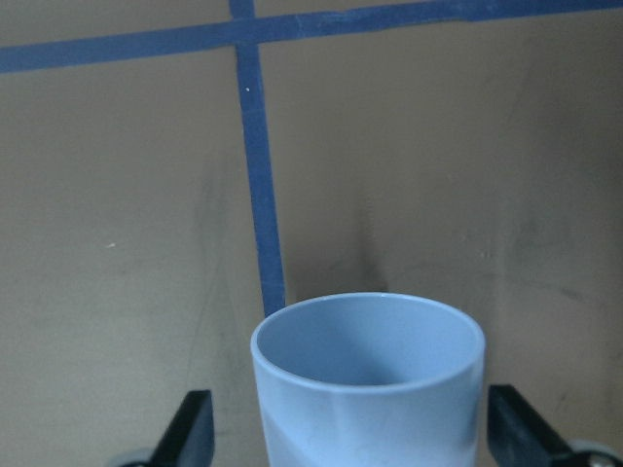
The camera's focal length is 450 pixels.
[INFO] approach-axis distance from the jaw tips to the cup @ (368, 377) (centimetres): 2.3
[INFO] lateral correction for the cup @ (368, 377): right
